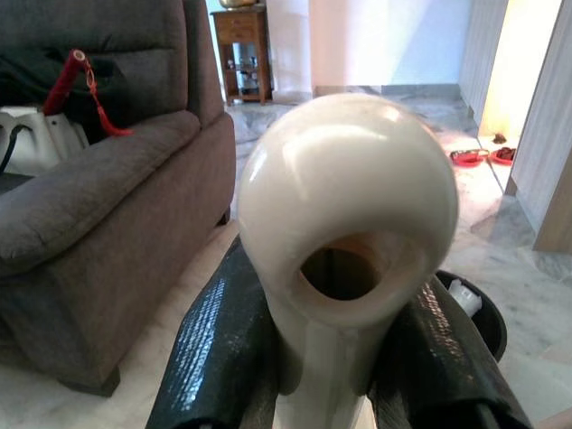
[INFO] deeper of point (541, 242) and point (405, 166): point (541, 242)
[INFO] point (547, 377) observed depth: 0.848 m
[INFO] distance camera to point (295, 365): 0.068 m
[INFO] point (559, 37) depth: 1.175 m
[INFO] measured distance point (405, 166) to point (559, 37): 1.511 m
[INFO] camera-to-point (114, 190) distance: 0.799 m
[INFO] point (118, 236) z distance from camera: 0.812 m
